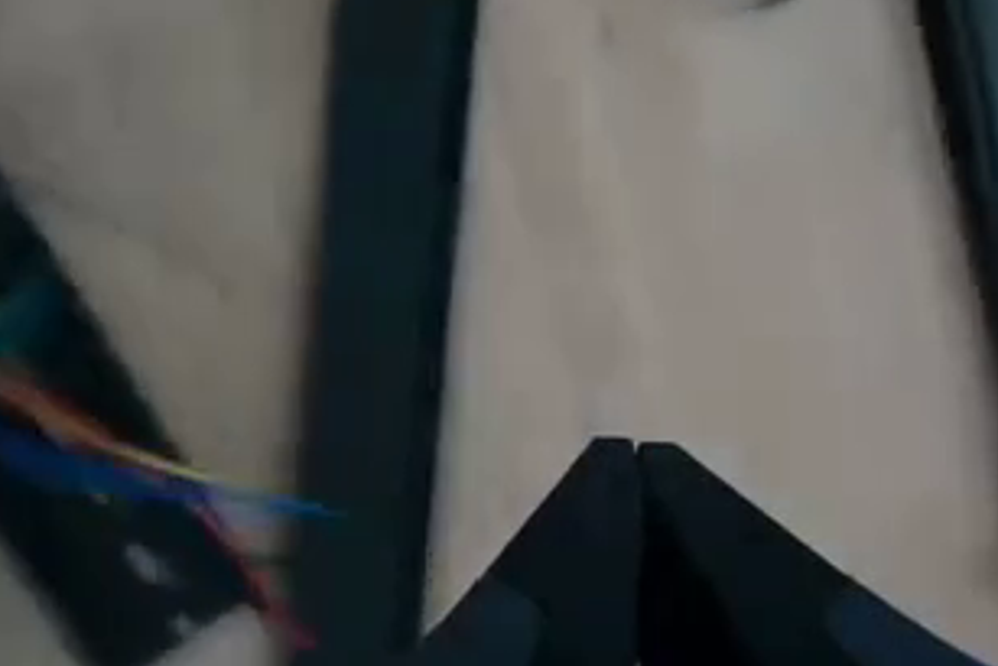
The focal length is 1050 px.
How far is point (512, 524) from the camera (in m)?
0.383
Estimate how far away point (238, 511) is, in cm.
34.2
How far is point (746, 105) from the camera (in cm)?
42.9
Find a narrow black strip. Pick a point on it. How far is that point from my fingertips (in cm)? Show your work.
Where the fingertips would meet: pixel (640, 479), depth: about 10.9 cm
Narrow black strip: pixel (404, 8), depth: about 36.9 cm
Forward = object depth - fingertip depth = 36.9 - 10.9 = 26.0 cm
Right of the fingertips: about -5.8 cm
Down from the fingertips: about -12.2 cm
Straight-line distance = sqrt(forward^2 + right^2 + down^2) = sqrt(26.0^2 + (-5.8)^2 + (-12.2)^2) = 29.3 cm
